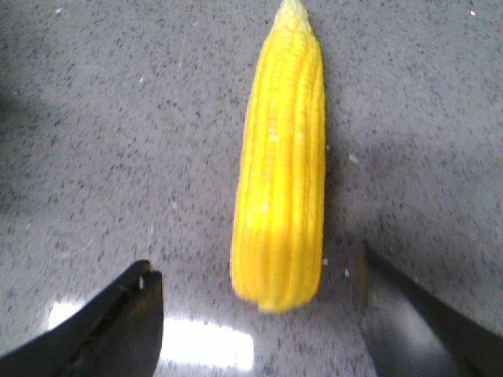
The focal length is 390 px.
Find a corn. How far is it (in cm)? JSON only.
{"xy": [278, 216], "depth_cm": 19.9}
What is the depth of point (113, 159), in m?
0.259
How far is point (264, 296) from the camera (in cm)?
19.7
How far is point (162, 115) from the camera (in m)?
0.264
